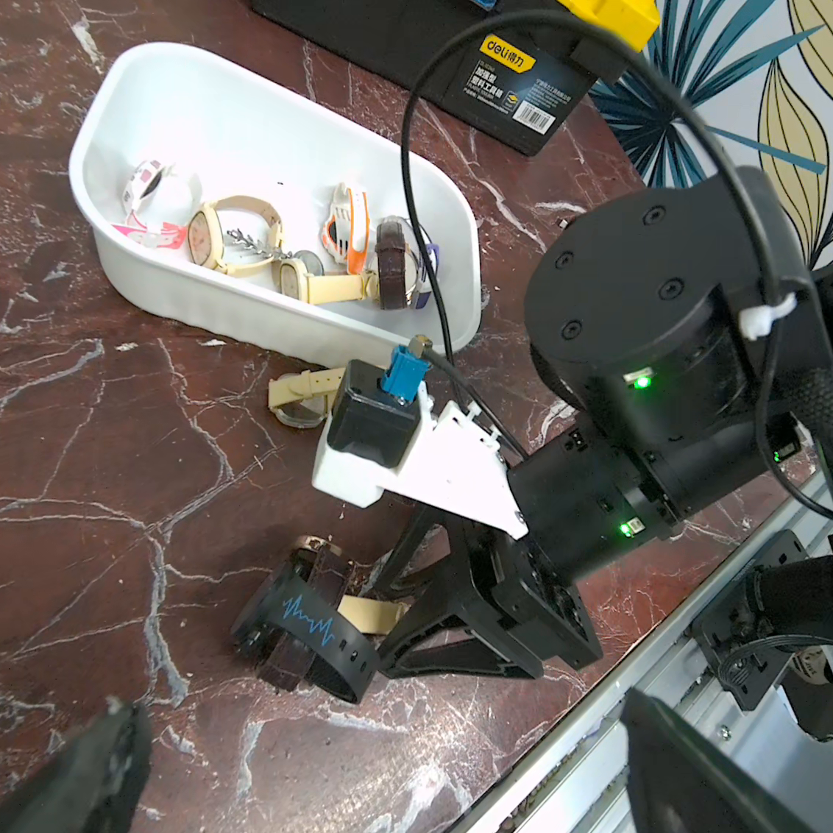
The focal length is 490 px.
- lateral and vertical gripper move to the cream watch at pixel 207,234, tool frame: 0.110 m to the left, then 0.056 m up.
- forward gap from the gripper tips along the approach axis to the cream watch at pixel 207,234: 0.265 m.
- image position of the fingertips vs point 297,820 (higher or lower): Higher.
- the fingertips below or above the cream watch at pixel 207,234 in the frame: Below.
